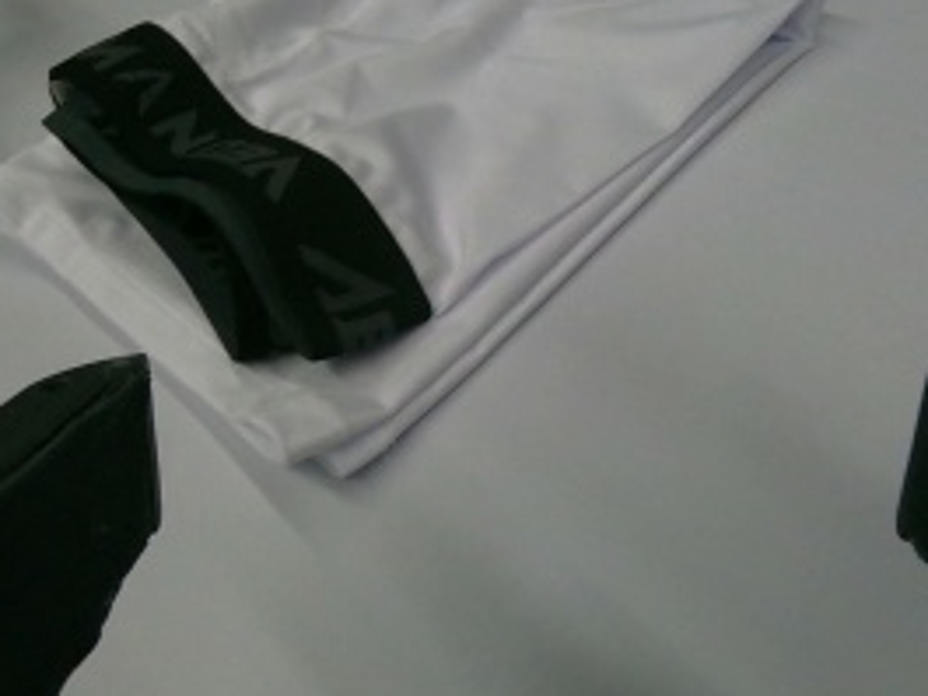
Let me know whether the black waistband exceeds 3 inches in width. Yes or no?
No
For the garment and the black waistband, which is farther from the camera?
The garment
